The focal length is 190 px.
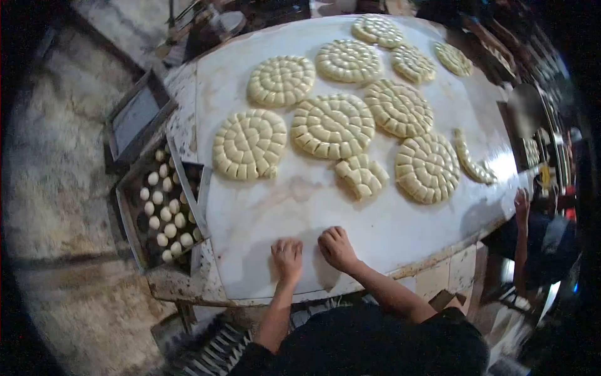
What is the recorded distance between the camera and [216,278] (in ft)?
2.03

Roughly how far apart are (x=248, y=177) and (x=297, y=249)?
10.99 inches

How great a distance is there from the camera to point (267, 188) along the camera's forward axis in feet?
2.01

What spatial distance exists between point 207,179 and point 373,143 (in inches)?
23.09

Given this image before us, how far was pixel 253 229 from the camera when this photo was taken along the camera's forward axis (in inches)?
23.94

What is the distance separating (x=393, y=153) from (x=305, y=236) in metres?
0.40

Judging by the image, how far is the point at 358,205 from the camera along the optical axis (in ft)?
1.89

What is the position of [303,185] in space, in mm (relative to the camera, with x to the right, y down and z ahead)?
(21, -10, 613)

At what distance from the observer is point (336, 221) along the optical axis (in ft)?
1.92

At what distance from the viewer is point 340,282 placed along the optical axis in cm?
56.6

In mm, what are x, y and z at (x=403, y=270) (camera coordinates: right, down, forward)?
(368, 282, 546)

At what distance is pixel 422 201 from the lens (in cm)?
54.5

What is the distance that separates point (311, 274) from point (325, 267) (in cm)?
5.3

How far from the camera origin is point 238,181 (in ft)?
2.05

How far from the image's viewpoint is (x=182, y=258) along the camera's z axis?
2.008 ft

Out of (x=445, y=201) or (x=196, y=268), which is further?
(x=196, y=268)

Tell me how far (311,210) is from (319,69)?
52.0 centimetres

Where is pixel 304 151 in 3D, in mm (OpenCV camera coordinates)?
(25, -119, 608)

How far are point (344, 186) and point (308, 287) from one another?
350 millimetres
